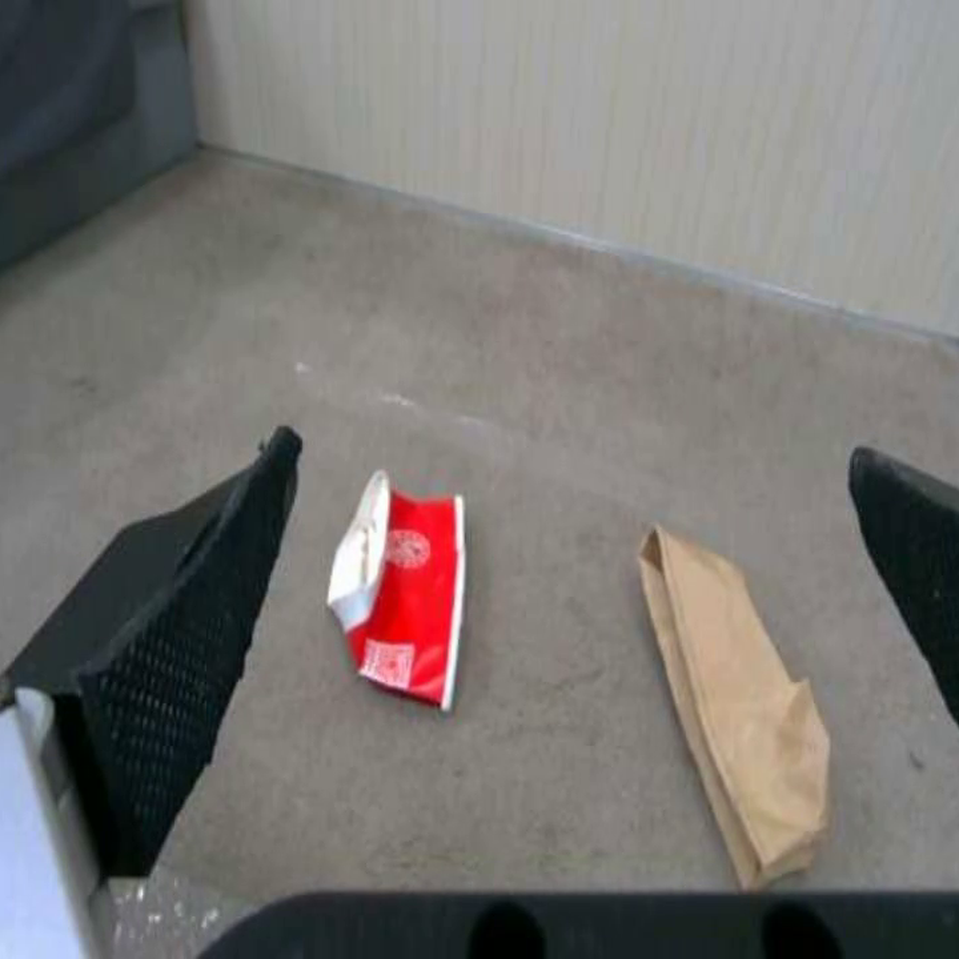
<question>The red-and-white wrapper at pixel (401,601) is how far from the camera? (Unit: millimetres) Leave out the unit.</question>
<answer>501</answer>
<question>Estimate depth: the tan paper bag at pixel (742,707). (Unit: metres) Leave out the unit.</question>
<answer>0.439</answer>
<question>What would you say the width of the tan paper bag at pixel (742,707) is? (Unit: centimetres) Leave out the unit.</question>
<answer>8.1</answer>
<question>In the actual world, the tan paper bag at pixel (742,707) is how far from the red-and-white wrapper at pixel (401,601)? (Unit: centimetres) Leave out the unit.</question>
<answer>25.4</answer>
